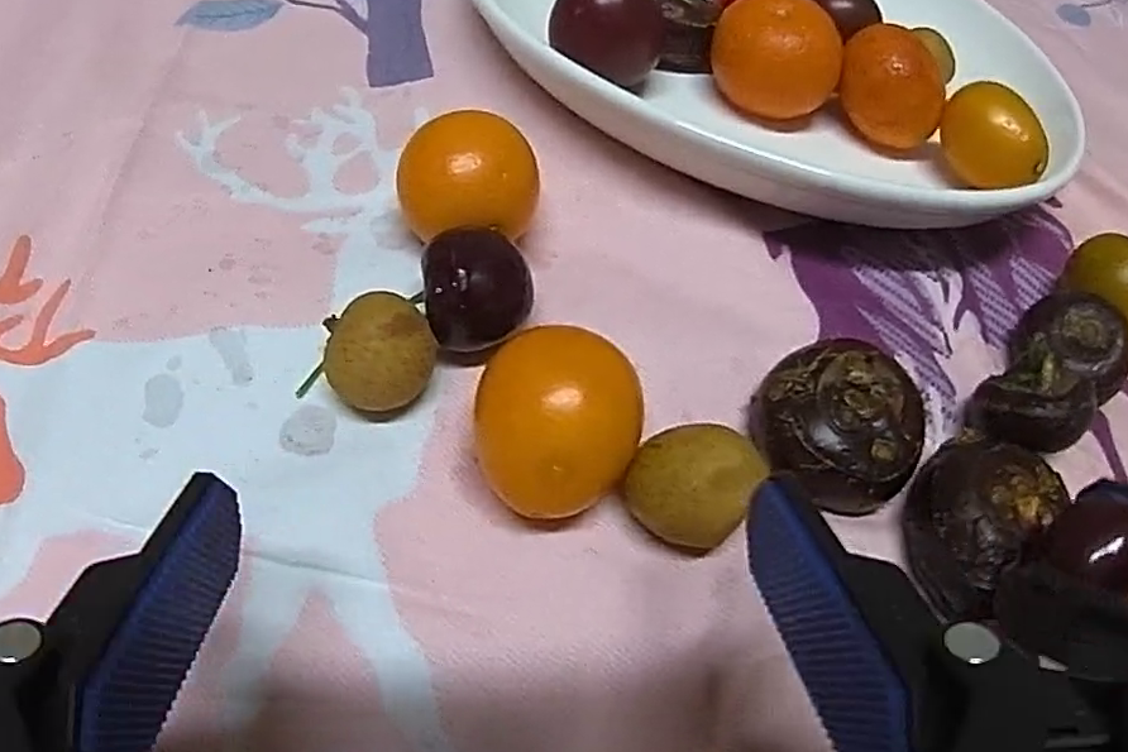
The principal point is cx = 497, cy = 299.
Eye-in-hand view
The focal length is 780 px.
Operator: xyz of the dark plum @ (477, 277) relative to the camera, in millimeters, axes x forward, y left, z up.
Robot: (173, 3, 2)
